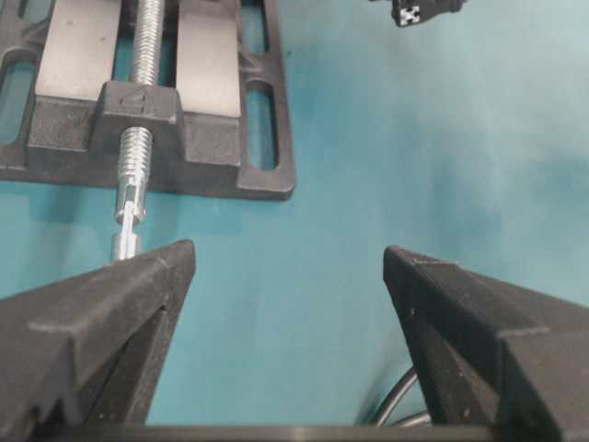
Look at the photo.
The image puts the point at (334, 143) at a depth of 0.336 meters.
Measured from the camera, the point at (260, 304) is 0.267 meters away.
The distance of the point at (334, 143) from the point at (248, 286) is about 0.109 meters.
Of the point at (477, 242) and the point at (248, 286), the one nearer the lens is the point at (248, 286).
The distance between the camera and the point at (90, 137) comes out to 0.256 meters.
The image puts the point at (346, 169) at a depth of 0.327 meters.
